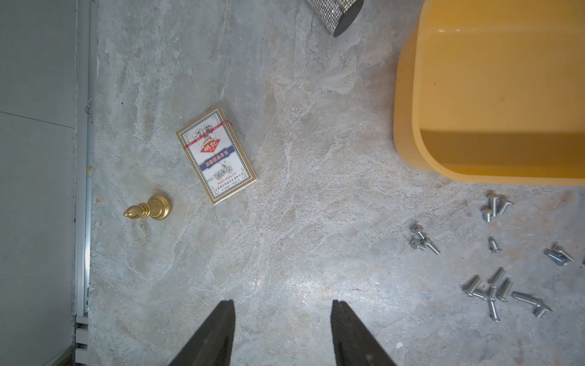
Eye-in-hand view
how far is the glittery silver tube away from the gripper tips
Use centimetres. 23.2 centimeters
